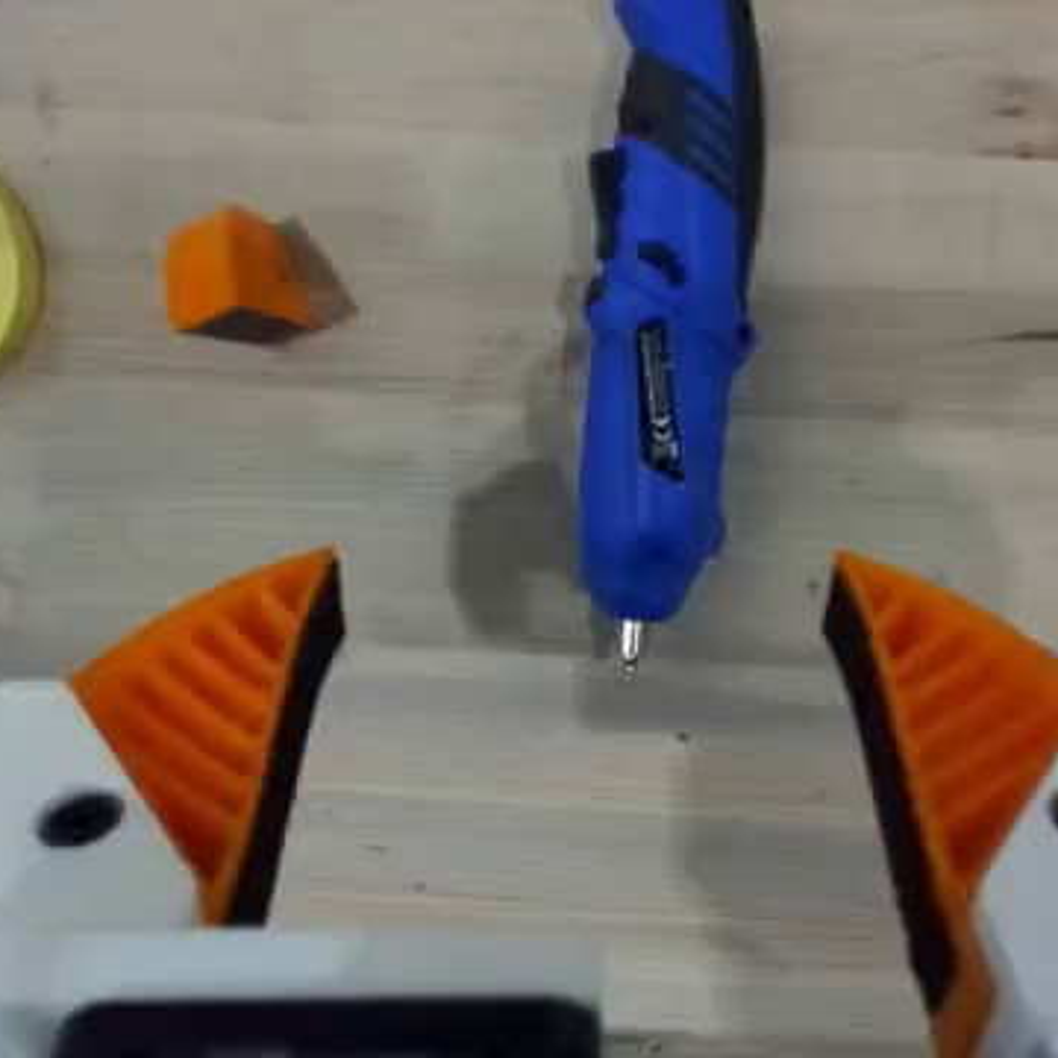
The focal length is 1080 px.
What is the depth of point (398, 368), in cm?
37.7
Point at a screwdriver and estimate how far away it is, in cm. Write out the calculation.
Location: (668, 324)
Edges: (590, 330), (751, 335)
Size in pixels = sqrt((751 - 590)^2 + (335 - 330)^2) = 161 px
Real size ≈ 5.2 cm
Depth = focal length * real size / size in pixels = 1080 * 5.2 / 161 = 34.9 cm
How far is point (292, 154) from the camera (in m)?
0.370
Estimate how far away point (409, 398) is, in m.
0.378
